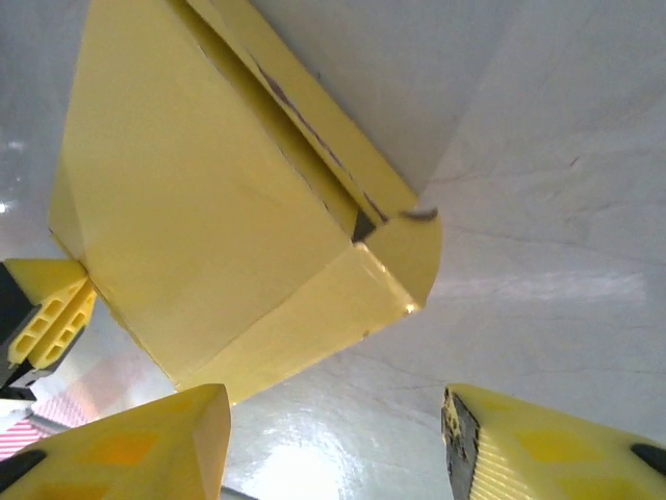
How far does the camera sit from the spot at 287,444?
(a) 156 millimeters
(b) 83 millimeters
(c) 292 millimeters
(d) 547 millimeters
(c) 292 millimeters

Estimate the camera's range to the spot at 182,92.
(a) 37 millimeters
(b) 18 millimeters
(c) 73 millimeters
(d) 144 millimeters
(d) 144 millimeters

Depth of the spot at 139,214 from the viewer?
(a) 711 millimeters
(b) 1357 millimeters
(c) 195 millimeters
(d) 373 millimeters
(c) 195 millimeters

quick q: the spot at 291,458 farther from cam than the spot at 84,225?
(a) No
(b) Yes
(b) Yes

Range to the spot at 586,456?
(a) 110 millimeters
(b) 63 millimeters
(b) 63 millimeters

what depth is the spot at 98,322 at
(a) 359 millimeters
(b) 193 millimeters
(a) 359 millimeters

